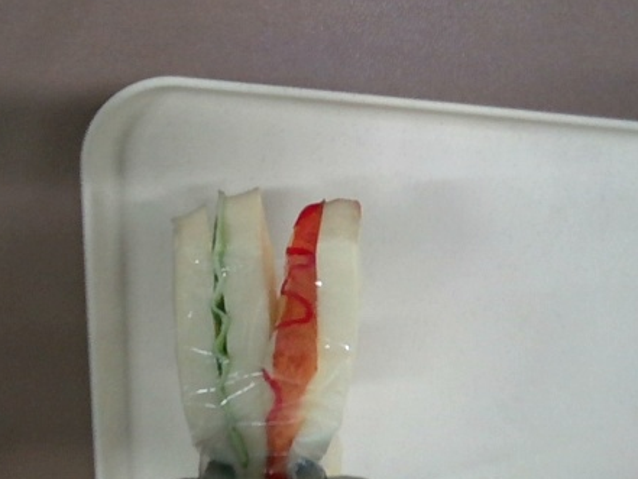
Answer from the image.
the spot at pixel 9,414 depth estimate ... 252 mm.
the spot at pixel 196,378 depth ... 142 mm.
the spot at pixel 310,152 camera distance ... 221 mm.
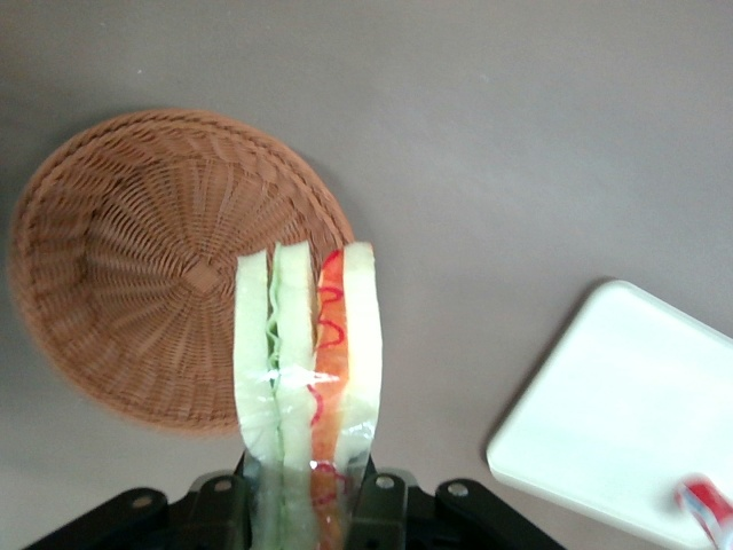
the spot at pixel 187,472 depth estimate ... 497 mm.
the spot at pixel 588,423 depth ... 518 mm.
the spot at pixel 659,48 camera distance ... 403 mm.
